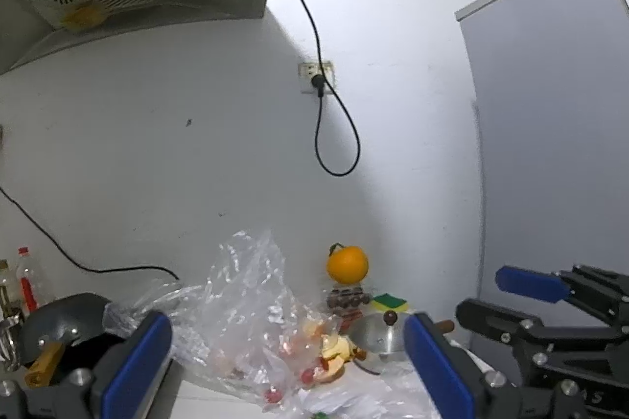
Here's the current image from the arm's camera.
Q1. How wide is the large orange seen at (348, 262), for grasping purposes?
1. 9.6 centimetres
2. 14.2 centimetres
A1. 1

